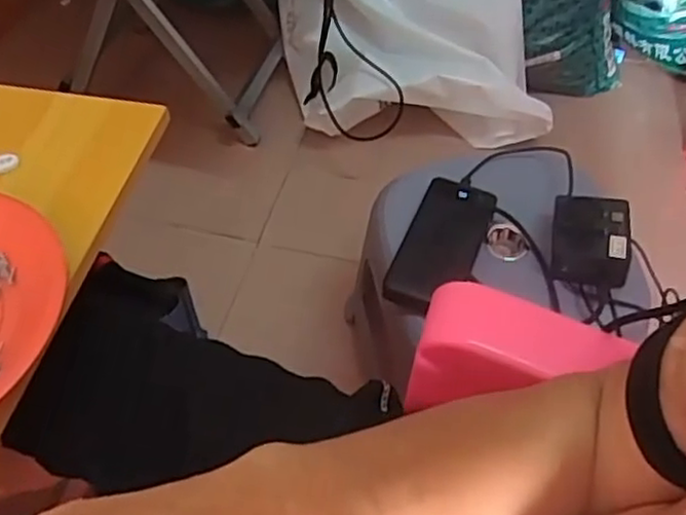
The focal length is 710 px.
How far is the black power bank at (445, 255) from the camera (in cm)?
73.8
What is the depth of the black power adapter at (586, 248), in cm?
71.5
